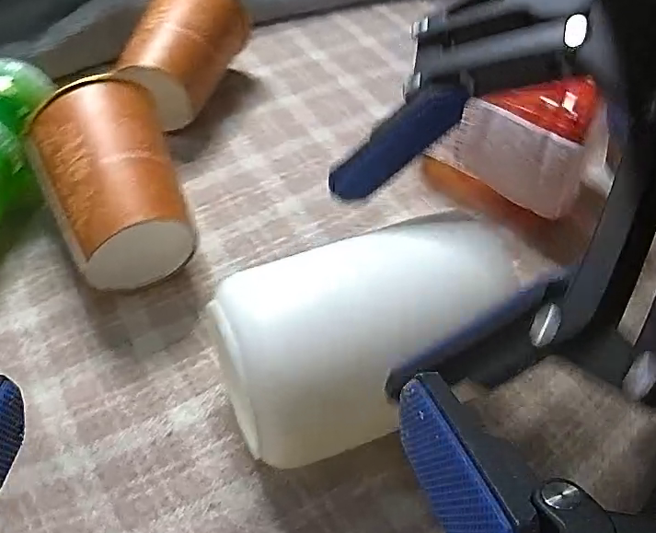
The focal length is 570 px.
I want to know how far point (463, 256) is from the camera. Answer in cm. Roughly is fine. 19 cm.
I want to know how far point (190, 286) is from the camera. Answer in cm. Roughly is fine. 26 cm.
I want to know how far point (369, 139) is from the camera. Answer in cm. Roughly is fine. 20 cm.
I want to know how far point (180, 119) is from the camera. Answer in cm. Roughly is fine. 31 cm.
